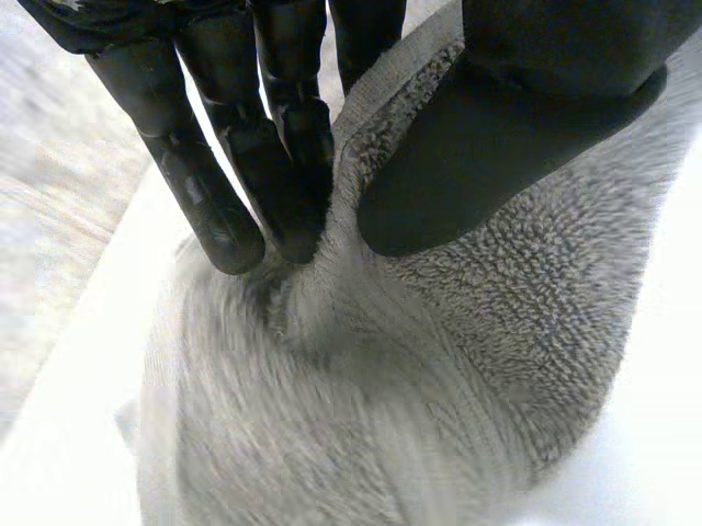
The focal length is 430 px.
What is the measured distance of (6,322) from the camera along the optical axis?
47.4 cm

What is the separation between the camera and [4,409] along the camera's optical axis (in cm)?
46.6

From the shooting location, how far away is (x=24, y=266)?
0.492 metres

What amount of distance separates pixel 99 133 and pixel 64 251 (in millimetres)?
165

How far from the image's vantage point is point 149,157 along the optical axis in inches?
24.12

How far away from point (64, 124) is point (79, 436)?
39.4 centimetres

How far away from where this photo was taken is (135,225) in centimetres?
51.8

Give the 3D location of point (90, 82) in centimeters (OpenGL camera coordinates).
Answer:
(-34.5, 24.3, -56.3)

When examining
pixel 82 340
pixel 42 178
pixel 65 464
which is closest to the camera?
pixel 65 464

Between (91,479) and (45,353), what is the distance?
26.2cm

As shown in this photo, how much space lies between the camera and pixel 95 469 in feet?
1.009

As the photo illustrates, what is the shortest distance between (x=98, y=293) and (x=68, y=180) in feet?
0.520

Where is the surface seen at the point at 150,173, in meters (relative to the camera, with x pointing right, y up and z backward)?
(-0.275, 0.127, -0.586)

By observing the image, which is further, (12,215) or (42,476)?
(12,215)

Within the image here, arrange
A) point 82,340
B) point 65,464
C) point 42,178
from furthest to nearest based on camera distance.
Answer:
point 42,178
point 82,340
point 65,464

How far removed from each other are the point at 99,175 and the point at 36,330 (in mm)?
207

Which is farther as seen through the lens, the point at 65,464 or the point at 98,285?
the point at 98,285

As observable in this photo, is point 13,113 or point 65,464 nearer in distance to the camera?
point 65,464

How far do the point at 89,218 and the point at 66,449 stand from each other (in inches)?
12.05

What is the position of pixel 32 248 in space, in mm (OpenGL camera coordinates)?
(-374, 22, -499)

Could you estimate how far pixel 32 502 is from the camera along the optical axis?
13.81 inches

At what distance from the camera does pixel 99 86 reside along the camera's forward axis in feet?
1.870

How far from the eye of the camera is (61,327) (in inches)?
20.15
